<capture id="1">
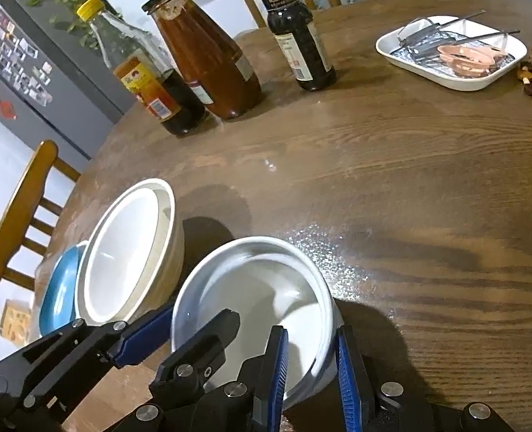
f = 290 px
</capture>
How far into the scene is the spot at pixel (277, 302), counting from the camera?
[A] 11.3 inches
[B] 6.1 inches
B
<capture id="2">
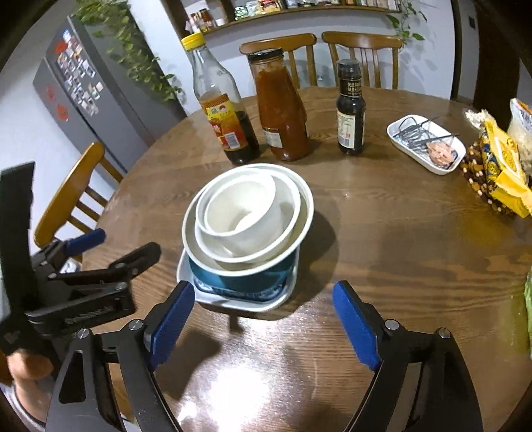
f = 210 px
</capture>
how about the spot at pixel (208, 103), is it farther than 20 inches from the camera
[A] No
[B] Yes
A
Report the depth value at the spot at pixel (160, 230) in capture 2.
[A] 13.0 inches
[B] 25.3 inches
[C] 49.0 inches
A
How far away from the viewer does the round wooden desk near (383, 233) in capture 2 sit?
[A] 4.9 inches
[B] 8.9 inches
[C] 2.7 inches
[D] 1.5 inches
B
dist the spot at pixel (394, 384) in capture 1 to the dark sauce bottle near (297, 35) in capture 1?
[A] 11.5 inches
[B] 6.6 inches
A
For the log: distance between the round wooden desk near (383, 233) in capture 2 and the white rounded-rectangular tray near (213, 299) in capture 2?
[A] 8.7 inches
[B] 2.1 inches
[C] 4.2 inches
A
